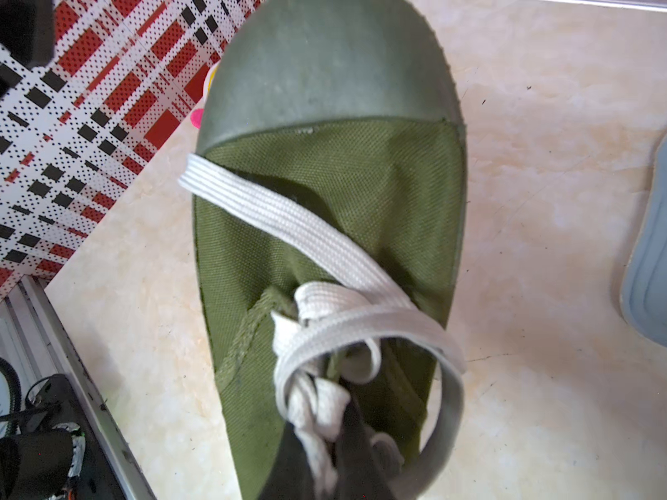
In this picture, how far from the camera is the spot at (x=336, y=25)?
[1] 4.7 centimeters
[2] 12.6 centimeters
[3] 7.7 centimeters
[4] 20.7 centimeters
[3]
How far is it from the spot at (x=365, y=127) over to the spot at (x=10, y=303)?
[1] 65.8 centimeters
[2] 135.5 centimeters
[1]
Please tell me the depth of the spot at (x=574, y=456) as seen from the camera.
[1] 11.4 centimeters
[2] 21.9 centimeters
[2]
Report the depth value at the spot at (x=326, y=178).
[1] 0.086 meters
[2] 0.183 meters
[1]
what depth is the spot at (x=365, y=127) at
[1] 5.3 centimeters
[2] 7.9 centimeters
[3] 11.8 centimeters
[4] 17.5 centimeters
[2]
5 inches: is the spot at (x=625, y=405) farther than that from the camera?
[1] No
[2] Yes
[2]
